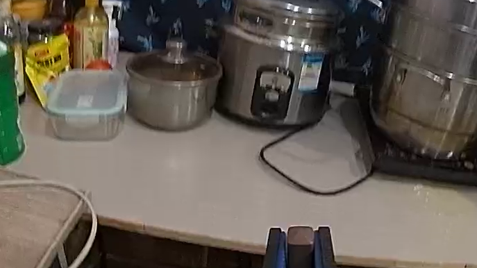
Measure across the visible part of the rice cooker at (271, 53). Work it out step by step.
Physical size ≈ 21.8 cm
Edges: (220, 45), (330, 64)
Size in the image = √((330 − 220)² + (64 − 45)²) = 112 px
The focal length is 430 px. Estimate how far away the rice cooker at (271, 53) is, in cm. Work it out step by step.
Distance from the camera = focal length × physical size ÷ size in the image = 430 × 21.8 ÷ 112 = 83.7 cm
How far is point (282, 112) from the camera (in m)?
0.820
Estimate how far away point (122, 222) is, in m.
0.548
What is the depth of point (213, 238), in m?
0.560
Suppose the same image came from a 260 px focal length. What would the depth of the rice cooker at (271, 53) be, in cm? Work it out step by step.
Distance from the camera = focal length × physical size ÷ size in the image = 260 × 21.8 ÷ 112 = 50.6 cm
